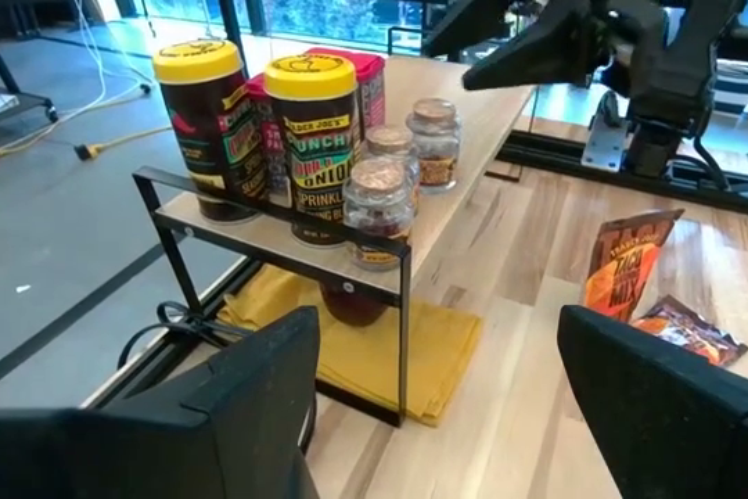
After turning the picture upside down, would the cork-topped jar at (434, 119) end up nearer the top edge than the brown packet at (671, 320)? Answer: no
If a printer prints this photo starting from its bottom edge, which of the cork-topped jar at (434, 119) or the orange foil packet at (630, 240) gets printed first? Answer: the orange foil packet
If the image is covered over from the top downward, is the orange foil packet at (630, 240) hidden before the brown packet at (671, 320)? Answer: yes
Between the orange foil packet at (630, 240) and the image centre, which has the smaller pixel x-coordinate, the object or the centre? Answer: the centre
If the robot turns its camera a little to the right, does the brown packet at (671, 320) move toward the middle of the view? Answer: yes
